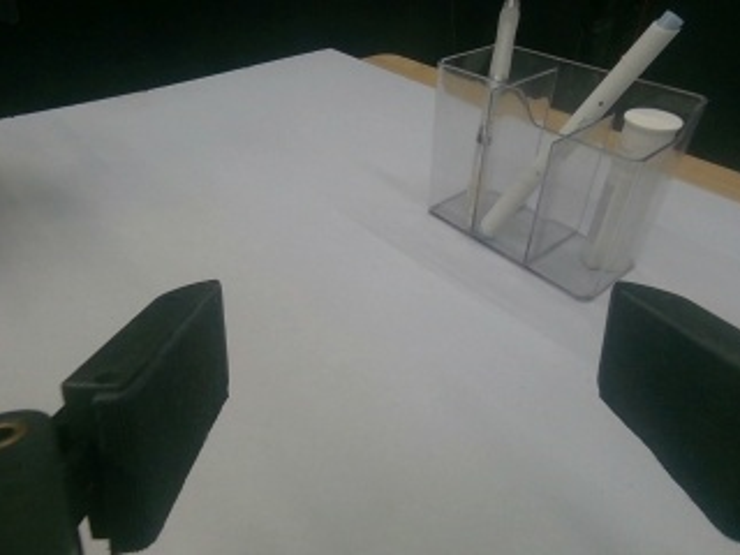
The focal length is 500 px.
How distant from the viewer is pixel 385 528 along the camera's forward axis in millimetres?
184

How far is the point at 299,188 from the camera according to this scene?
1.238 feet

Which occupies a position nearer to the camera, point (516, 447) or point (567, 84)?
point (516, 447)

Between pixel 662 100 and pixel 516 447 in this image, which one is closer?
pixel 516 447

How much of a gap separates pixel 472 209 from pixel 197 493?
219 mm

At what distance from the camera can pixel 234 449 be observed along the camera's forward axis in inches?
8.17

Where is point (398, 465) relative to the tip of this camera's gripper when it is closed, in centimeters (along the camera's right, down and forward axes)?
(0.5, 7.0, 9.1)

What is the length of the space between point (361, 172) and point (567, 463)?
0.264 m

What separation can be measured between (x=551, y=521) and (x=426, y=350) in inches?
3.68

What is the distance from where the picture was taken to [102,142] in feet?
1.431

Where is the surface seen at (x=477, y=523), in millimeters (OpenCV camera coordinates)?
(40, 91, 187)

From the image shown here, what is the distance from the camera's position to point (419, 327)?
26.5cm

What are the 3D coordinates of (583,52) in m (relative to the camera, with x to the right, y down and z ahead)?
(0.729, -0.770, 1.722)

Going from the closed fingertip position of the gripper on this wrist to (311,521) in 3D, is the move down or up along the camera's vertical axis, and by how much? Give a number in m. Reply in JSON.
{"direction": "down", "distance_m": 0.084}

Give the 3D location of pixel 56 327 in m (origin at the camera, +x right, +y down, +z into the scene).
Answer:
(-0.166, 0.026, 0.261)

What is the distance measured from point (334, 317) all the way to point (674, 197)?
0.275 meters

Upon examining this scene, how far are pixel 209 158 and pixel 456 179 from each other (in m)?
0.215

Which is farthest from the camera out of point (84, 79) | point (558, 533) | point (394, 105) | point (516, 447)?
point (84, 79)

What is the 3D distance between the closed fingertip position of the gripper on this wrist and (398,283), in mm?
180

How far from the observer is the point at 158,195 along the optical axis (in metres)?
0.367

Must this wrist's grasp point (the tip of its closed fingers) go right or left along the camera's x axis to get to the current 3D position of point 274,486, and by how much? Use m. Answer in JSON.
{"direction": "left", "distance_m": 0.044}

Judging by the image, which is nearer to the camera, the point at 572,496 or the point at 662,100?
the point at 572,496

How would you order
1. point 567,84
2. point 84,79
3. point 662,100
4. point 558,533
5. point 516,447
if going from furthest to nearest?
point 84,79 > point 567,84 > point 662,100 > point 516,447 > point 558,533

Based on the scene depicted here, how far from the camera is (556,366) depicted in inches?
9.69

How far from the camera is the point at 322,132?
0.454 m

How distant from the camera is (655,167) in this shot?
0.781 ft

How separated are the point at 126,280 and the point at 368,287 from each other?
14.2 cm
